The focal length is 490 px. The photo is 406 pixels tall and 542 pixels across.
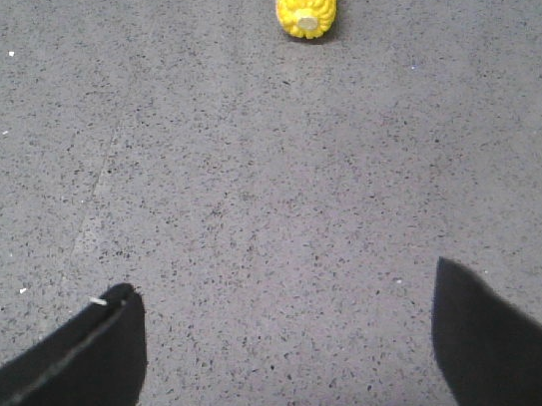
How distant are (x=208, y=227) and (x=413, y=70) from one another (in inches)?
8.62

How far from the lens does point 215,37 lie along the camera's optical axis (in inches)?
16.84

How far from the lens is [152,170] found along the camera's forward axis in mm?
344

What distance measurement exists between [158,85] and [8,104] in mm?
112

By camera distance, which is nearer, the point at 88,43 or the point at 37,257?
the point at 37,257

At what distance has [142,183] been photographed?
1.109 ft

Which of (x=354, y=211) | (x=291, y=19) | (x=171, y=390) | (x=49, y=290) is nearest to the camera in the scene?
(x=171, y=390)

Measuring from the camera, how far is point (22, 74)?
0.400 m

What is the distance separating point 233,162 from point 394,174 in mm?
114

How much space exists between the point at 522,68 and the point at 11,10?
0.452 m

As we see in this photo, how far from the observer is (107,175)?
34.2cm

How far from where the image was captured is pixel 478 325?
0.310ft

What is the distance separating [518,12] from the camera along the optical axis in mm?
445

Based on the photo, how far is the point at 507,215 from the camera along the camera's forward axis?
31.9 centimetres

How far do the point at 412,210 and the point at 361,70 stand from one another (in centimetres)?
14.1

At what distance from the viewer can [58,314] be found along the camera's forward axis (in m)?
0.286

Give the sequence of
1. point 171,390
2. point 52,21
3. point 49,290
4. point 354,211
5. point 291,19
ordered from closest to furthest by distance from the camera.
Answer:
point 171,390 → point 49,290 → point 354,211 → point 291,19 → point 52,21

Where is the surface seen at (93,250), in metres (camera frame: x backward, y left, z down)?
(-0.309, 0.109, 0.029)

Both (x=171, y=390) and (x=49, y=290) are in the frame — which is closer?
(x=171, y=390)

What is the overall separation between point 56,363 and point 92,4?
1.473 ft

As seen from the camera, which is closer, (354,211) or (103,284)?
(103,284)

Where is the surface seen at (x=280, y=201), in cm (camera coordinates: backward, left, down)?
(-32.8, -0.7, -0.1)

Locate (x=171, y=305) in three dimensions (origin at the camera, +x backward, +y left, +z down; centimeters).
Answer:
(-28.8, 5.7, 5.9)
